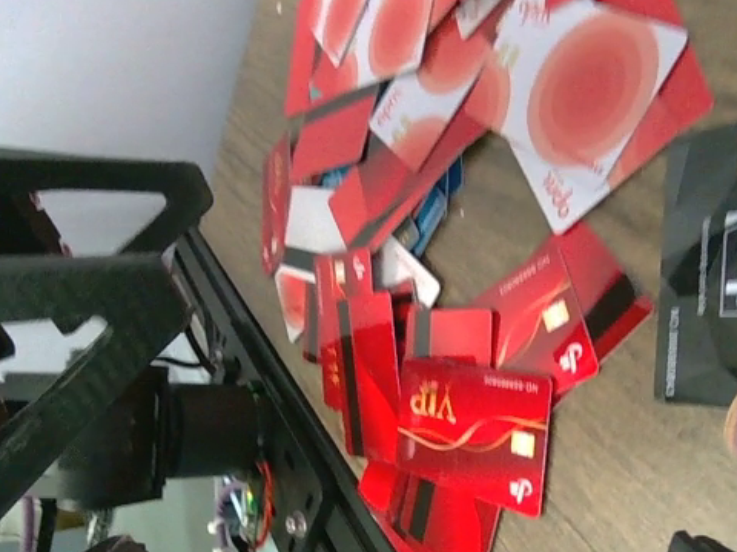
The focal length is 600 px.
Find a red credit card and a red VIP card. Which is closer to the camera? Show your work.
Red credit card: pixel (367, 348), depth ≈ 30.9 cm
Red VIP card: pixel (470, 422), depth ≈ 25.3 cm
Comparison: 25.3 < 30.9
Closer: red VIP card
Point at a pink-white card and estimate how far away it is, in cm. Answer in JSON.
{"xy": [573, 77], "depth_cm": 22.1}
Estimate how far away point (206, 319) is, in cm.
54.2
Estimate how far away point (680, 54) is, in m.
0.19
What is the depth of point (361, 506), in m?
0.32
